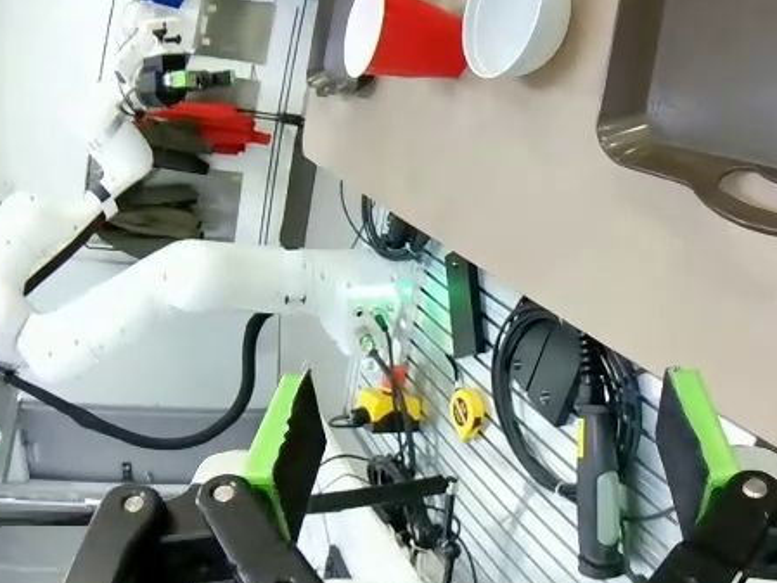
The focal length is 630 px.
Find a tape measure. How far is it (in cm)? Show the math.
Pixel: (469, 416)
Endpoints: (464, 388), (474, 438)
Span in pixels = √((474 − 464)² + (438 − 388)²) = 51 px
Real span ≈ 7.0 cm
Depth = focal length × real span / span in pixels = 630 × 7.0 / 51 = 86.5 cm
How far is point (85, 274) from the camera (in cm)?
376.1
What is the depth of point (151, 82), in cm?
92.1
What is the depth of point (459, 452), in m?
0.850
